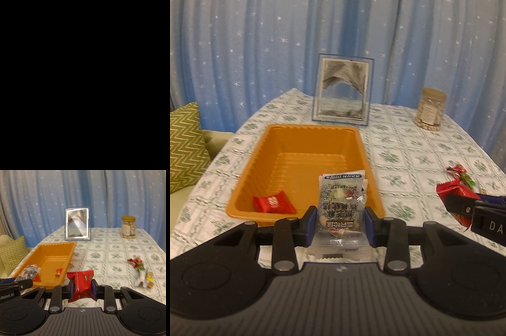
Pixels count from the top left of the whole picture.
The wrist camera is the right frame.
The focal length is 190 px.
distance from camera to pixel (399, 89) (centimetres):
84.0
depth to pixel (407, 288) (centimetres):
4.8
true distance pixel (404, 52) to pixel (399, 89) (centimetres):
19.2
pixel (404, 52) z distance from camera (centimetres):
70.2
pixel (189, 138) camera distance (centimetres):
69.9
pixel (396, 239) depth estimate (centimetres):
7.9
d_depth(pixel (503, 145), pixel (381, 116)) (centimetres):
29.2
